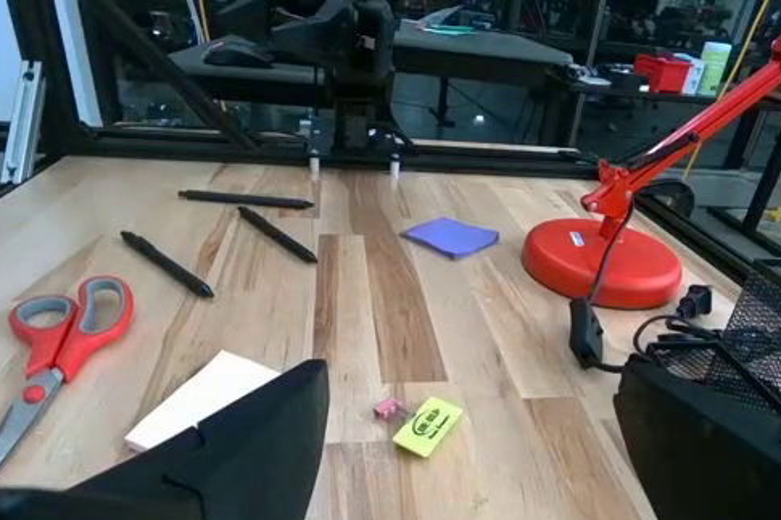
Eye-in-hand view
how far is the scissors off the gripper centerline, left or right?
Left by 0.239 m.

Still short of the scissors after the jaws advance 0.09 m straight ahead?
Yes.

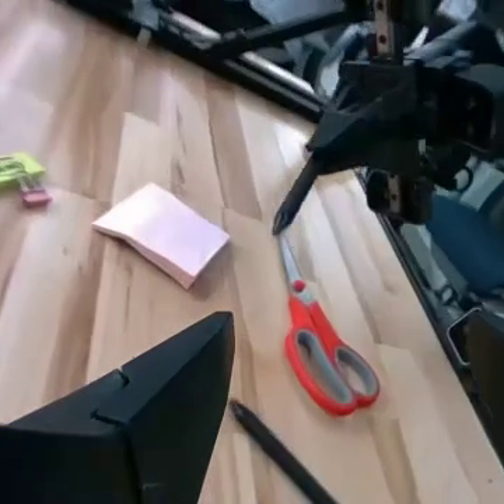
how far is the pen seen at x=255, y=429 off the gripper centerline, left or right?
Left by 0.045 m.

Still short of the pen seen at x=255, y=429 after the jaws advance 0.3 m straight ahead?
No.

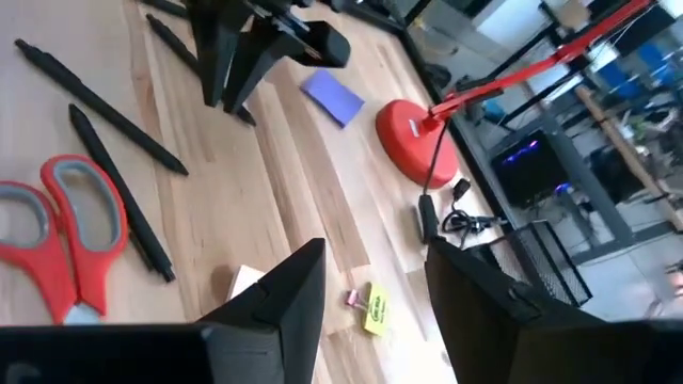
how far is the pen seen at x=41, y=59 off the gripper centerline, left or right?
Left by 0.233 m.

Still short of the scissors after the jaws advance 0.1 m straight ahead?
No.

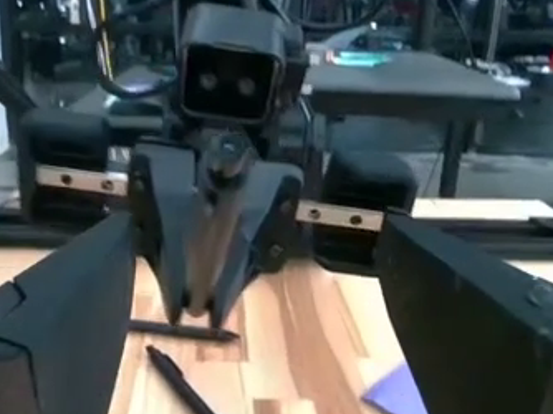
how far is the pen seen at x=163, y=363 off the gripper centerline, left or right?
Left by 0.050 m.

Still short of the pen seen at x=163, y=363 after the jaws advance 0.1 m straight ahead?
Yes.

